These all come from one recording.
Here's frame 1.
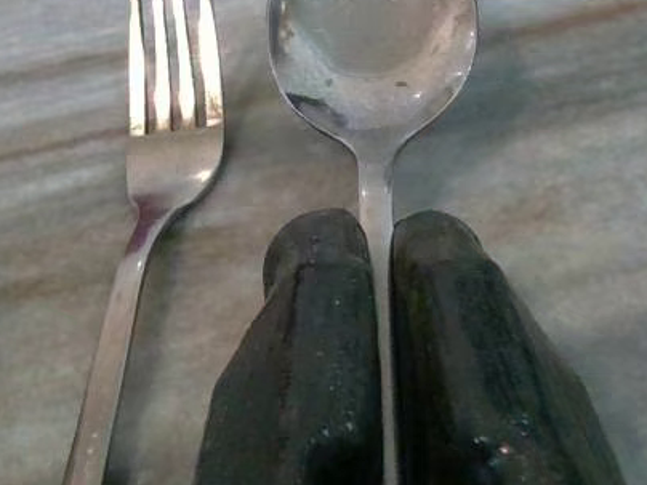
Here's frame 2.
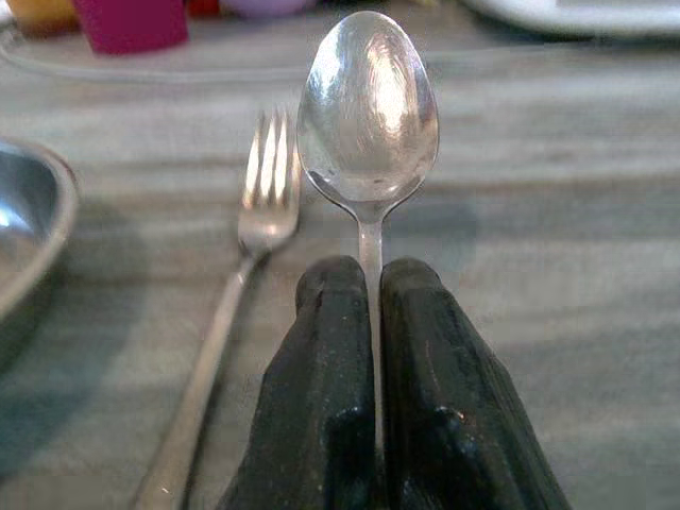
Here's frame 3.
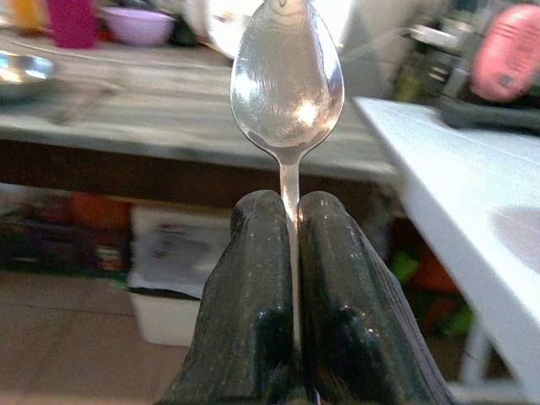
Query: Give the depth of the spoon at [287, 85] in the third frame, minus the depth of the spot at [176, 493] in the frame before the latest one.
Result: 2.8 cm
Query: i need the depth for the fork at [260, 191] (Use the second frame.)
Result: about 16.4 cm
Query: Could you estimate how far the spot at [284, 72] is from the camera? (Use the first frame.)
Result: about 12.8 cm
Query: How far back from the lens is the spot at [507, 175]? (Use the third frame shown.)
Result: about 39.6 cm
